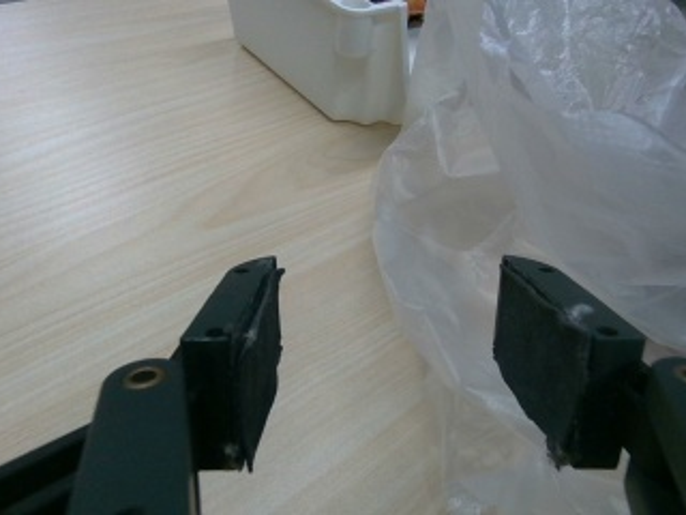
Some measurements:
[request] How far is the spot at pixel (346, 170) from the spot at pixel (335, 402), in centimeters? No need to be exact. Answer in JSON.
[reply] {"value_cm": 14}
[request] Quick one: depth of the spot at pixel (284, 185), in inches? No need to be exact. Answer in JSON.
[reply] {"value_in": 10}
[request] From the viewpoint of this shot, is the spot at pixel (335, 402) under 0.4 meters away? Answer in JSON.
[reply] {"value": true}
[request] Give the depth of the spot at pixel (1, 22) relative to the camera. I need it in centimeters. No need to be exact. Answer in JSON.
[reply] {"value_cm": 39}
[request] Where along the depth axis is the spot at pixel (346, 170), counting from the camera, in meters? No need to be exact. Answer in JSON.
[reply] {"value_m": 0.28}
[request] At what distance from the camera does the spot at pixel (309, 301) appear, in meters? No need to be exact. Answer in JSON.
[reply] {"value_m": 0.21}
